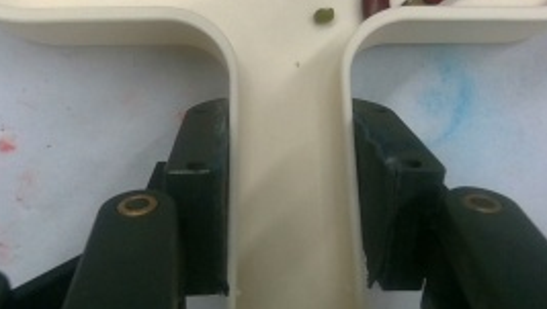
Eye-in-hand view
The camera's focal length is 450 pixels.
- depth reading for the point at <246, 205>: 3.9 in
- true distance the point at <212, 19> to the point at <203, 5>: 0.2 in
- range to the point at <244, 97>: 4.2 in
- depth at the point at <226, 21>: 4.3 in
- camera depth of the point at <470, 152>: 4.5 in
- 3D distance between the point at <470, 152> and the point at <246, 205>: 2.3 in
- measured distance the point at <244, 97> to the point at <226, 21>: 0.8 in
